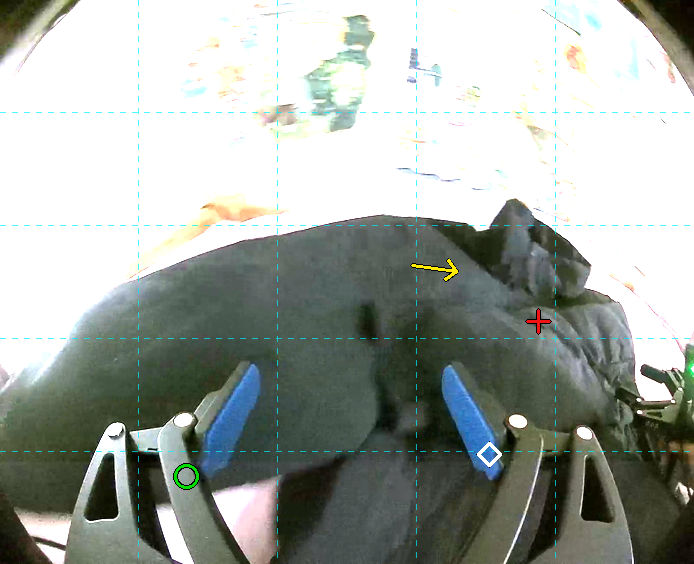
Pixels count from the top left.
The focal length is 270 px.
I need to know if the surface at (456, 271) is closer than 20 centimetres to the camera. No.
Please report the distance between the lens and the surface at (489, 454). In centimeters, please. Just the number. 6.1
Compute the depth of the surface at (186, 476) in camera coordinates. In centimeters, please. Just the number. 4.6
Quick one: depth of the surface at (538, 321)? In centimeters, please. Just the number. 27.2
